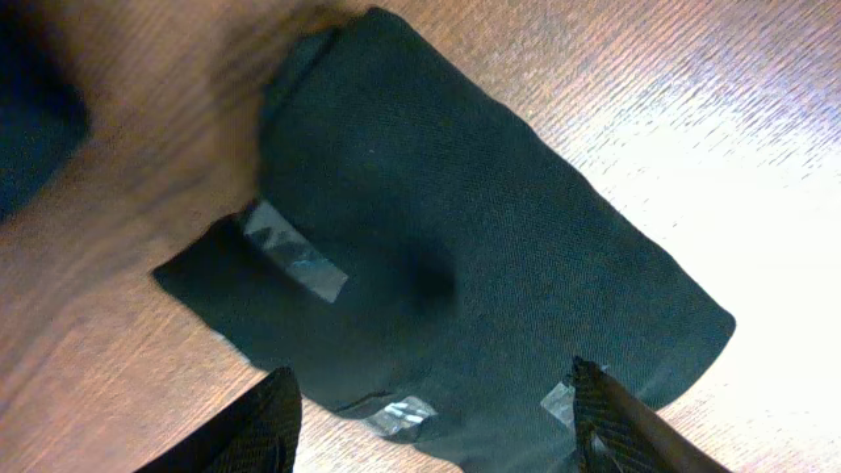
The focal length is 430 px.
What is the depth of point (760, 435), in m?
0.210
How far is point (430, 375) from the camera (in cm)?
15.3
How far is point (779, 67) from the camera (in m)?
0.162
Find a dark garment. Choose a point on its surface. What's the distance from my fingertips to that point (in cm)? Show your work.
Where the fingertips would meet: at (415, 391), depth ≈ 9.5 cm
Dark garment: at (509, 280), depth ≈ 14.5 cm
Ahead = object depth - fingertip depth = 14.5 - 9.5 = 5.0 cm
Right of the fingertips ≈ 3.2 cm
Down from the fingertips ≈ -1.9 cm
Total distance = √(ahead² + right² + down²) = √(5.0² + 3.2² + (-1.9)²) = 6.2 cm
